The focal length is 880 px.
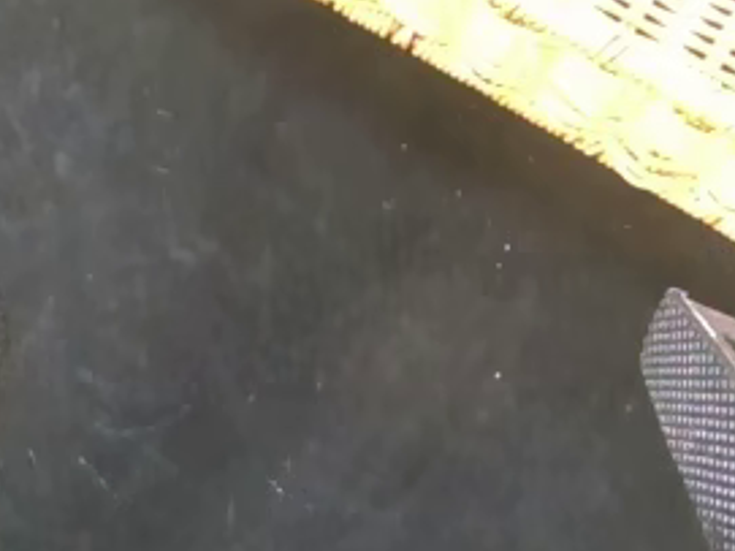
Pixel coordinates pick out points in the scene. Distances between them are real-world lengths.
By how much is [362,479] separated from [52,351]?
0.110 meters

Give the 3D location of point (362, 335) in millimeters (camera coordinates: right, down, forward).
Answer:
(-2, 19, 280)

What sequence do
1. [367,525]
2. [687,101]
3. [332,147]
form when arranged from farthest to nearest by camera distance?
1. [332,147]
2. [367,525]
3. [687,101]

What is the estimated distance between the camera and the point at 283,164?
29.2 cm

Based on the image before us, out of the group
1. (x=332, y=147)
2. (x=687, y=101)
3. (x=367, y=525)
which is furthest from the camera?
(x=332, y=147)

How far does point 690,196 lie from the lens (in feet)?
0.899

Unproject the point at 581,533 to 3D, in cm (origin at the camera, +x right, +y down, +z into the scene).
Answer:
(6.4, 7.8, 26.8)

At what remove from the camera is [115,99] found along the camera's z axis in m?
0.297

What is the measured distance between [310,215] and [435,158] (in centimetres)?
4.4

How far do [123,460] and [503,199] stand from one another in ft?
0.481

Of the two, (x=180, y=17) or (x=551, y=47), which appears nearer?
(x=551, y=47)

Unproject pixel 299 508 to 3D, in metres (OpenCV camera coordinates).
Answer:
(-0.021, 0.073, 0.270)

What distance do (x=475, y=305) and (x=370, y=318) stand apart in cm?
3.3

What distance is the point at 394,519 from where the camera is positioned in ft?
0.883

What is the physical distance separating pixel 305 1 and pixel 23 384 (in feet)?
0.519

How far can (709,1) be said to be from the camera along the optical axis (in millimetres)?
293

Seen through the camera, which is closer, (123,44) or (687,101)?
(687,101)

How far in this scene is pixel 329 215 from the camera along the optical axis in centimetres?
28.8

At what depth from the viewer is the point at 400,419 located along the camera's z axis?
10.83 inches

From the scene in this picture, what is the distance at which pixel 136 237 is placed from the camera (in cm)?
28.8

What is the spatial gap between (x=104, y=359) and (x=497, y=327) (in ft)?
0.414

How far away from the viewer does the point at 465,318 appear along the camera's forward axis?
0.921ft

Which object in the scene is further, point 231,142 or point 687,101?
point 231,142
